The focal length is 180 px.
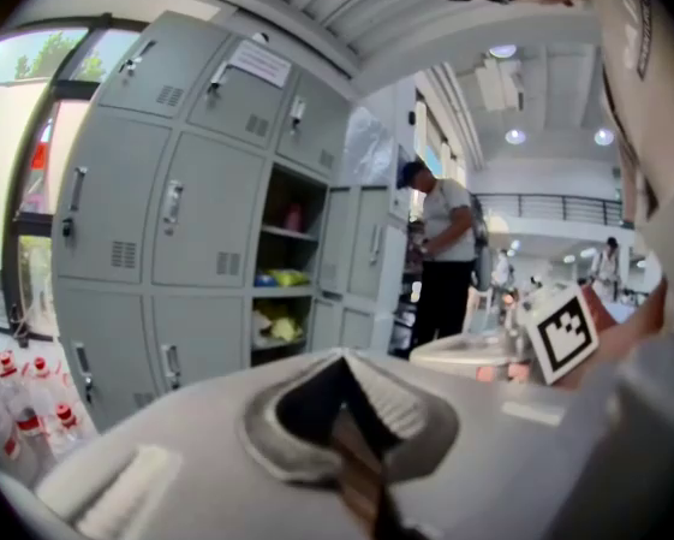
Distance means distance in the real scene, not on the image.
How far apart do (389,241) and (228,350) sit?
0.863 m

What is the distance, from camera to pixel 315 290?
71.9cm

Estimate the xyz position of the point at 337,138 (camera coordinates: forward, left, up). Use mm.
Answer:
(672, 3, 565)

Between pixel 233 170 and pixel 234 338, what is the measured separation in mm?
523

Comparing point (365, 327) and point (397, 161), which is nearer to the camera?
point (365, 327)

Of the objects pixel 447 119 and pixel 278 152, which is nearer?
pixel 278 152

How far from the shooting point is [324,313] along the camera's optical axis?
709 millimetres

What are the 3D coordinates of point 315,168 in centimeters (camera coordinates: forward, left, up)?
(63.2, 8.5, 38.6)

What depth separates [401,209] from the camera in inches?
75.33

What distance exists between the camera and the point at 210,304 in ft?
1.547

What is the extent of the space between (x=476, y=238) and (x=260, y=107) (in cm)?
147.3

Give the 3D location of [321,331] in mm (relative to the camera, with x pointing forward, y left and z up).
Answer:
(716, 64, -249)

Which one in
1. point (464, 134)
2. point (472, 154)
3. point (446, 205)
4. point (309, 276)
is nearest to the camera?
point (309, 276)

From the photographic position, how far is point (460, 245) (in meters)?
1.063

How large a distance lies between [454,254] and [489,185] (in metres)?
6.243

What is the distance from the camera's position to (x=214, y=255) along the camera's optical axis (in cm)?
46.3

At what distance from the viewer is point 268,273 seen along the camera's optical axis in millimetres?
701

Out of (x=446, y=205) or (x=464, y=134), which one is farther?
(x=464, y=134)

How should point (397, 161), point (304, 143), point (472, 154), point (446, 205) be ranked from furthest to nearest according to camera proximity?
1. point (472, 154)
2. point (397, 161)
3. point (446, 205)
4. point (304, 143)

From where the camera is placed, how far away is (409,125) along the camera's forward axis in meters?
1.882

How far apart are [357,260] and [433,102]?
4.934 metres

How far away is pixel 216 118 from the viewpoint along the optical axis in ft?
1.237

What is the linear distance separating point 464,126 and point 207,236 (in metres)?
6.240
